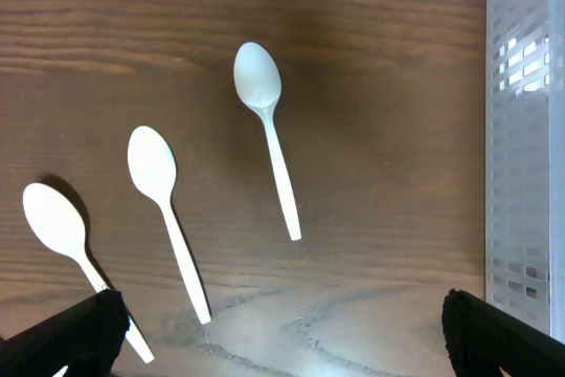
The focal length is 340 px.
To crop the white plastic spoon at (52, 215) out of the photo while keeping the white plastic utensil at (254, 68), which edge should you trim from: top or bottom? bottom
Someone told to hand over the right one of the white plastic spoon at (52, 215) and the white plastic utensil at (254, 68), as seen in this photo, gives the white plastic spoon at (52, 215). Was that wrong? yes
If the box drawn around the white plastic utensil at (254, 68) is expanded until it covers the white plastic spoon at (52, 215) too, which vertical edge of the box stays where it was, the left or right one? right
